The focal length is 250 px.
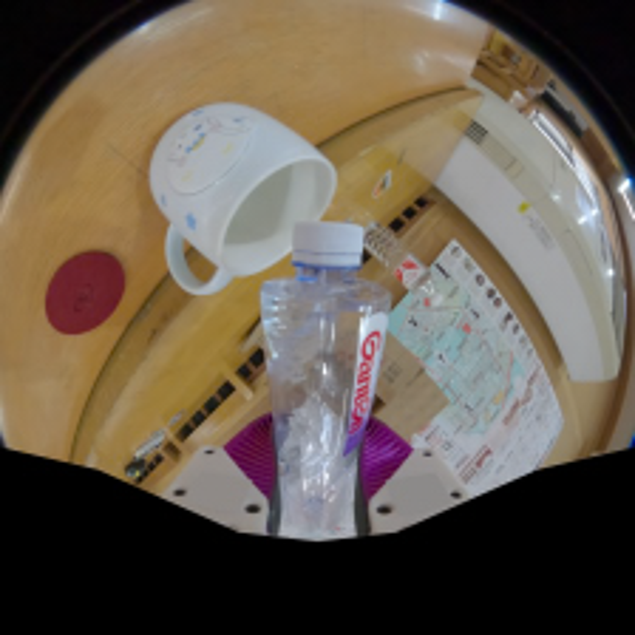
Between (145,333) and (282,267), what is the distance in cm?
19.7

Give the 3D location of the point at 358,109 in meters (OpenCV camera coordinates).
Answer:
(0.048, -0.245, 0.210)

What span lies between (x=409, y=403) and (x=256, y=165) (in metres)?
0.519

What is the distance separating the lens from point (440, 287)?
0.713 metres

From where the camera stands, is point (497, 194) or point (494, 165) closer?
point (494, 165)

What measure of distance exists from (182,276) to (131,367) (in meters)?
0.147

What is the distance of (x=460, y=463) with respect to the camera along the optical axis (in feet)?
2.140

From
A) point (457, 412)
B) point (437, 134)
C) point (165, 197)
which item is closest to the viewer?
point (165, 197)

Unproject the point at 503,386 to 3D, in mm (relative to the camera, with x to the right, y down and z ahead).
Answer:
(670, 254, 679)

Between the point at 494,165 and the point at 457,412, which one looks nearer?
the point at 494,165

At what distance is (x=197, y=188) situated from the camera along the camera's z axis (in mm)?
86

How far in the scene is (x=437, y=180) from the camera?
0.676 m

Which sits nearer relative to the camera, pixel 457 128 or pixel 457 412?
pixel 457 128

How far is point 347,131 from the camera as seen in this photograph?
0.763 feet

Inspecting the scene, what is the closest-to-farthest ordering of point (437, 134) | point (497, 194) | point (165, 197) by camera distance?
point (165, 197), point (437, 134), point (497, 194)

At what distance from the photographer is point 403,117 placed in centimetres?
23.6

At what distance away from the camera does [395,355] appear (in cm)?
48.1

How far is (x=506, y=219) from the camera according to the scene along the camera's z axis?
55.0cm

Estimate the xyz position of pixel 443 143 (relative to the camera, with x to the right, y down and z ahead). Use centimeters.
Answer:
(27.5, -37.9, 38.5)

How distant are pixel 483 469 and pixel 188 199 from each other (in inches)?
43.43

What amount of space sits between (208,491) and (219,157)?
0.428 ft

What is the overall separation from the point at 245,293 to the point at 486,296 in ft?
2.566

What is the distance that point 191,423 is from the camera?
0.685 m
